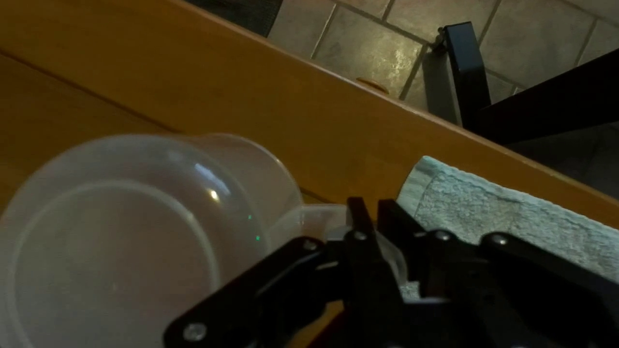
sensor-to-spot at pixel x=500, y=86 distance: 114.0 cm
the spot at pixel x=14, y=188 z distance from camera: 25.3 cm
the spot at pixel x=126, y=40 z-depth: 25.1 cm
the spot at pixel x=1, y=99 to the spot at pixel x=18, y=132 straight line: 2.6 cm
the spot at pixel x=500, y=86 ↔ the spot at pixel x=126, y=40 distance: 116.8 cm
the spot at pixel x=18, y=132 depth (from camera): 25.2 cm
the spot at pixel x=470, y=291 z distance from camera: 9.0 cm
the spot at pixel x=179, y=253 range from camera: 12.6 cm
